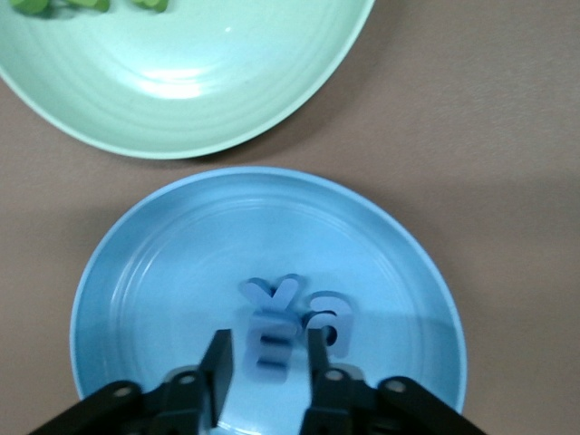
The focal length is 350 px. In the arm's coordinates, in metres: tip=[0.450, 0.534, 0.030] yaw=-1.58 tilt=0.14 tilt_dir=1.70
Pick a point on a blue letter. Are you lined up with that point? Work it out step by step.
Blue letter: pixel (272, 341)
Spot straight below the gripper: (277, 325)
Offset right in the image: about -0.003 m
Offset up in the image: about -0.009 m
Image right, in the arm's axes = (cos(yaw), sin(yaw)) = (cos(-1.58), sin(-1.58)) = (-0.009, -1.000)
Image up, in the arm's axes = (-sin(yaw), cos(yaw)) = (1.000, -0.009)
Move = offset right * image right + offset up * image up = -0.003 * (-0.009, -1.000) + (-0.009) * (1.000, -0.009) = (-0.009, 0.003) m
Target = tip + move = (0.450, 0.534) + (-0.009, 0.003) = (0.441, 0.537) m
Length of the move = sqrt((-0.009)^2 + 0.003^2) = 0.009 m
Lined up (within 0.02 m)? 0.009 < 0.02, so yes
